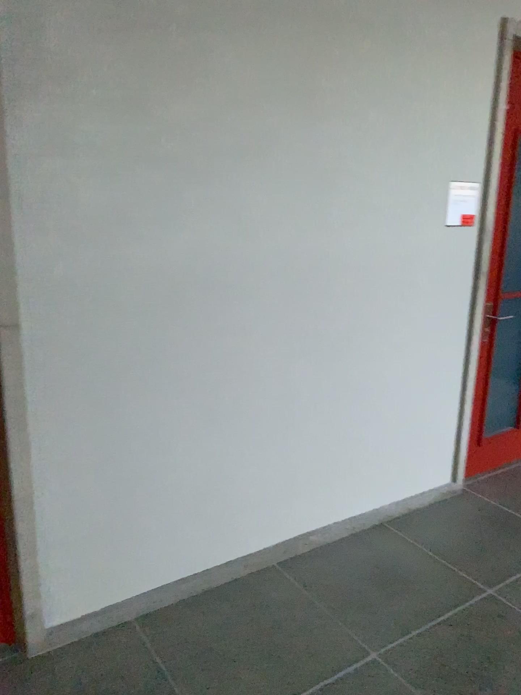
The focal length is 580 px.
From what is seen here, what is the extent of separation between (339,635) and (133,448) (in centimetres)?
105

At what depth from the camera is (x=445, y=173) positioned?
9.13 ft

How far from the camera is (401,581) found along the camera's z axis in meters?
2.50

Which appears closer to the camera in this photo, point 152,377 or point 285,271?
point 152,377

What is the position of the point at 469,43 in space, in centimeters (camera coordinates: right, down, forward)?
(98, -138, 268)

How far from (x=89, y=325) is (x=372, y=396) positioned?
1.46 meters

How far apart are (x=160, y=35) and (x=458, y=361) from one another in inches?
86.2

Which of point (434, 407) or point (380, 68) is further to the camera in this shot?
point (434, 407)

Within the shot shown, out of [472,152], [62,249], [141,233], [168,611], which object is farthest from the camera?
[472,152]

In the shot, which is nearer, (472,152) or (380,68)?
(380,68)

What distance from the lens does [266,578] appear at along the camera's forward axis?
98.7 inches

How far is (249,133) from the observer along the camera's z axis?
2.15 meters

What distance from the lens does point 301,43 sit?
219 cm

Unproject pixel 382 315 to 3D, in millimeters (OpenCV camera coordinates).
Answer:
(587, -119, 2746)

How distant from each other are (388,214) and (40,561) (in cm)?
202

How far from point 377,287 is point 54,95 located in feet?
5.20

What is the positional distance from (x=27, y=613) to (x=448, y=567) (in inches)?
69.6

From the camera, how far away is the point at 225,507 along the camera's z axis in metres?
2.47

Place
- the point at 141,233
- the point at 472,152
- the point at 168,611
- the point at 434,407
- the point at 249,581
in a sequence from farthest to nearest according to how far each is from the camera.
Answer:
the point at 434,407
the point at 472,152
the point at 249,581
the point at 168,611
the point at 141,233

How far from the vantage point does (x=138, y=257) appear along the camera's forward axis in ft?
6.61

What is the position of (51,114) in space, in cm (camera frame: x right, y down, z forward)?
(-63, -69, 175)

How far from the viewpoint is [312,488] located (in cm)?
273

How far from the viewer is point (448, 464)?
330 centimetres
